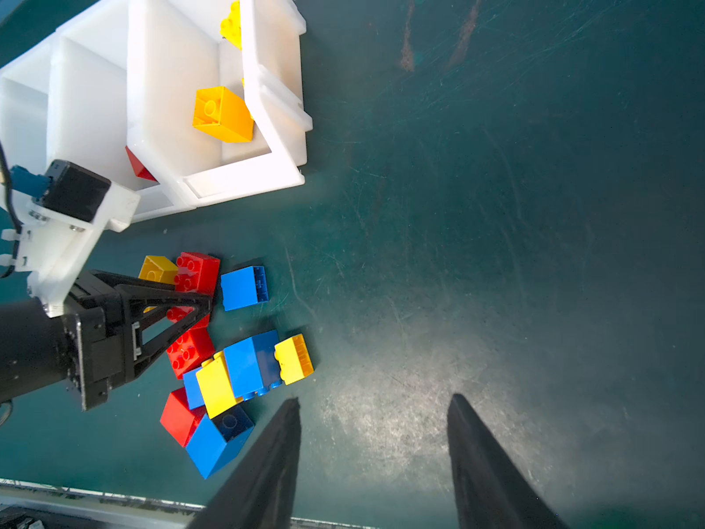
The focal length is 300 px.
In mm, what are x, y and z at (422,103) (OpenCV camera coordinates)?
(57, -121, 227)

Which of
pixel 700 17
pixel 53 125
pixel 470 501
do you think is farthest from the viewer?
pixel 53 125

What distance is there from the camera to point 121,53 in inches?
12.71

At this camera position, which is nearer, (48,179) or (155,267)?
(48,179)

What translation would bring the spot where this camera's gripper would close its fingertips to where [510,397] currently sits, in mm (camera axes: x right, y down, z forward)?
(103, 38, 102)

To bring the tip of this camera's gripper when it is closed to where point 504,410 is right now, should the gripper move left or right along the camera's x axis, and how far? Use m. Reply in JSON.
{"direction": "right", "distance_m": 0.099}

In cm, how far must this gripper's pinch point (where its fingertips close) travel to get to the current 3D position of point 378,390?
14.8

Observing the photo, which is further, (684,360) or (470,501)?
(684,360)

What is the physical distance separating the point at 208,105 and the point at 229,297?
0.164 metres

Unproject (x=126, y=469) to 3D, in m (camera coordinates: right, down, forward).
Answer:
(-0.245, 0.209, 0.350)

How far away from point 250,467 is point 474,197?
20.1cm

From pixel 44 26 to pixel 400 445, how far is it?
2.466 ft

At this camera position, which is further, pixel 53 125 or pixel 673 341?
pixel 53 125

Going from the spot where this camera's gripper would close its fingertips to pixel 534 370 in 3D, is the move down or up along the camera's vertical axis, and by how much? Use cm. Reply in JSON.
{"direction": "down", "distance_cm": 2.0}

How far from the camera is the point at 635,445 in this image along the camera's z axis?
0.172 m

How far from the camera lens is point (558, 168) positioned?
0.189 meters

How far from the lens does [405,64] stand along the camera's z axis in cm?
23.4

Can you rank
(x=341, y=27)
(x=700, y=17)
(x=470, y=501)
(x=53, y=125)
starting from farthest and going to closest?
(x=53, y=125) > (x=341, y=27) > (x=700, y=17) > (x=470, y=501)

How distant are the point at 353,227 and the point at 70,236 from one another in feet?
0.630

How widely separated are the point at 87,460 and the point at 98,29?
1.455 ft

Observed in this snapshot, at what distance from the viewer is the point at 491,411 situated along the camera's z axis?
0.204 meters

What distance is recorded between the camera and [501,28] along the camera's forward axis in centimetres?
20.5

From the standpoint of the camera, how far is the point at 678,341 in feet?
0.539

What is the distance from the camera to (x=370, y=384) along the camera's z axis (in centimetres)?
24.0

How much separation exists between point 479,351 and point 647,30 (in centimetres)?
22.2

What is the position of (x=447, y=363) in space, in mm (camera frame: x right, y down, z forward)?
(70, 66, 216)

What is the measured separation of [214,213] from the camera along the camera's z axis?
0.314 m
